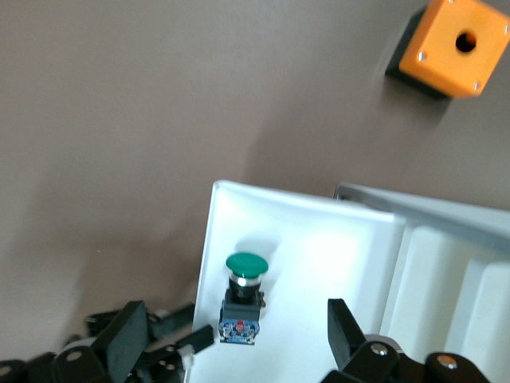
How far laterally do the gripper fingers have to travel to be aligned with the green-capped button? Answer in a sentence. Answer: My estimate is 4 mm right.
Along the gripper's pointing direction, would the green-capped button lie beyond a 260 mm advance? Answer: nope
